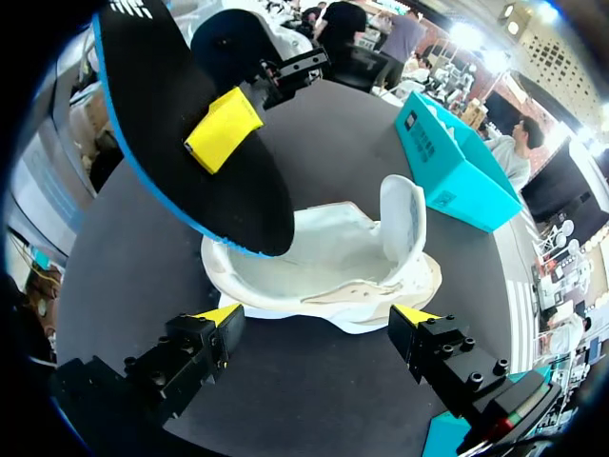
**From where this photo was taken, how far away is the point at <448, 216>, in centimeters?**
~39.0 centimeters

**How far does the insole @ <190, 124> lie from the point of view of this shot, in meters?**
~0.068 meters

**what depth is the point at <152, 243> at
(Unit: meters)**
~0.205 meters

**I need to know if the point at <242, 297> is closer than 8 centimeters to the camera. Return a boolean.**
false

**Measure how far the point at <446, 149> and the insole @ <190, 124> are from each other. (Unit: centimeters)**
~40.6 centimeters

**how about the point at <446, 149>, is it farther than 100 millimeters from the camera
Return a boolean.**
true

